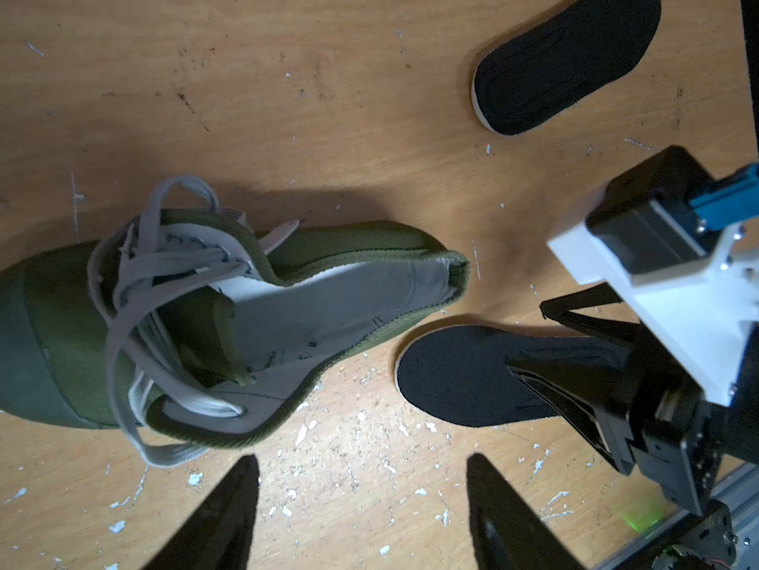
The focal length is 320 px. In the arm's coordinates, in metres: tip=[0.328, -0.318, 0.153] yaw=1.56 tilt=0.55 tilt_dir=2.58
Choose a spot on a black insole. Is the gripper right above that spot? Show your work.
Black insole: at (453, 376)
Going straight down, the gripper lands at: (293, 362)
Offset right in the picture ~ 0.127 m
Offset up in the picture ~ -0.018 m
Picture right, in the arm's axes = (cos(yaw), sin(yaw)) = (cos(1.56), sin(1.56)) = (0.011, 1.000)
Picture up, in the arm's axes = (-sin(yaw), cos(yaw)) = (-1.000, 0.011)
Move = offset right * picture right + offset up * picture up = 0.127 * (0.011, 1.000) + (-0.018) * (-1.000, 0.011) = (0.019, 0.127) m
Goal = tip + move = (0.328, -0.318) + (0.019, 0.127) = (0.347, -0.191) m
Length of the move = sqrt(0.019**2 + 0.127**2) = 0.128 m
Lined up (within 0.02 m)? 0.128 >= 0.02, so no
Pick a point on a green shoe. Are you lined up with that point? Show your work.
Green shoe: at (127, 289)
Going straight down, the gripper lands at: (293, 362)
Offset right in the picture ~ -0.076 m
Offset up in the picture ~ 0.050 m
Picture right, in the arm's axes = (cos(yaw), sin(yaw)) = (cos(1.56), sin(1.56)) = (0.011, 1.000)
Picture up, in the arm's axes = (-sin(yaw), cos(yaw)) = (-1.000, 0.011)
Move = offset right * picture right + offset up * picture up = -0.076 * (0.011, 1.000) + 0.050 * (-1.000, 0.011) = (-0.051, -0.075) m
Goal = tip + move = (0.328, -0.318) + (-0.051, -0.075) = (0.277, -0.393) m
Length of the move = sqrt((-0.051)**2 + (-0.075)**2) = 0.091 m
Lined up (within 0.02 m)? 0.091 >= 0.02, so no
